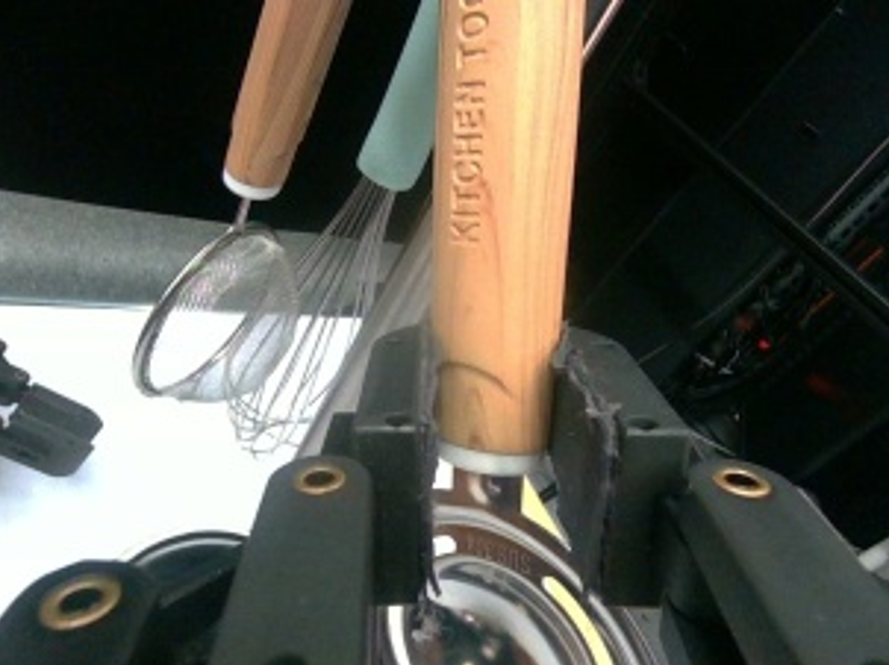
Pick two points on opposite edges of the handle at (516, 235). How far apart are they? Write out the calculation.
True size ≈ 2.2 cm
Endpoints: (435, 232), (568, 238)
Size in pixels = √((568 - 435)² + (238 - 232)²) = 133 px
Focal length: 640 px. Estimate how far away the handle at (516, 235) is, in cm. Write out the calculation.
Depth = focal length × true size / size in pixels = 640 × 2.2 / 133 = 10.6 cm
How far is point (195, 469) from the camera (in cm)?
42.9
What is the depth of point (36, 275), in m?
1.228
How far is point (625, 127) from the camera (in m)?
1.450
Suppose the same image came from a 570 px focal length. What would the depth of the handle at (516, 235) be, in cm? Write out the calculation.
Depth = focal length × true size / size in pixels = 570 × 2.2 / 133 = 9.4 cm
